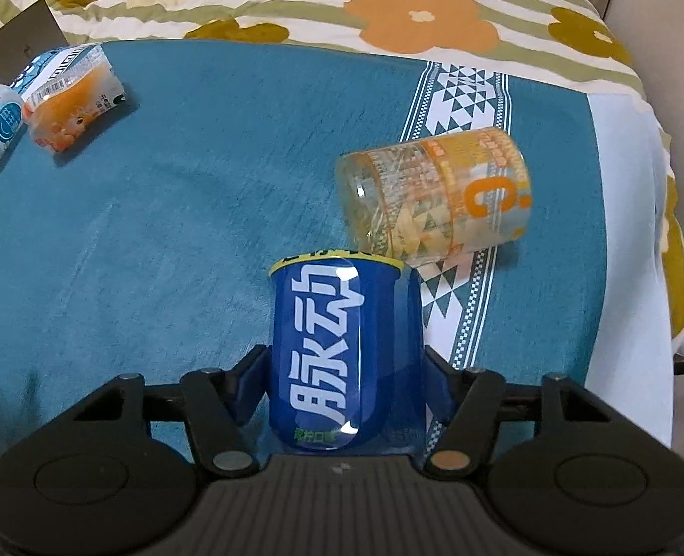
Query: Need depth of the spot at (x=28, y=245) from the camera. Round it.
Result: 20 centimetres.
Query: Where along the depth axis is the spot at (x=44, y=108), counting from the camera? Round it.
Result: The spot at (x=44, y=108) sits about 19 centimetres away.
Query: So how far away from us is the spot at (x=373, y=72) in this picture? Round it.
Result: Around 24 centimetres.
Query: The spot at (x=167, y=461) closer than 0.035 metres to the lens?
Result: No
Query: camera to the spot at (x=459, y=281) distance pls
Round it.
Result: Estimated at 18 centimetres.
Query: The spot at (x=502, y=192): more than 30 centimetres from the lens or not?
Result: No
